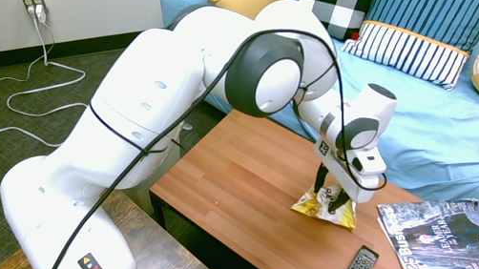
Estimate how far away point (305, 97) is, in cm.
60.1
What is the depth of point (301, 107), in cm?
81.7
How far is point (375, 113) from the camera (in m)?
0.767
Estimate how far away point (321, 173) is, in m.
0.988
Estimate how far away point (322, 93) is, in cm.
59.7
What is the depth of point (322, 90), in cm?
58.7
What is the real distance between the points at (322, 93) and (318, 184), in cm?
47.0
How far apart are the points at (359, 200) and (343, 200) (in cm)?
6.8
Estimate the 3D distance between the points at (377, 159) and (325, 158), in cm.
14.2
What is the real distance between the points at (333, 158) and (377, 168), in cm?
12.3
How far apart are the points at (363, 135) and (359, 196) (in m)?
0.166
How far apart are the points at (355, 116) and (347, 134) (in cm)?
3.8
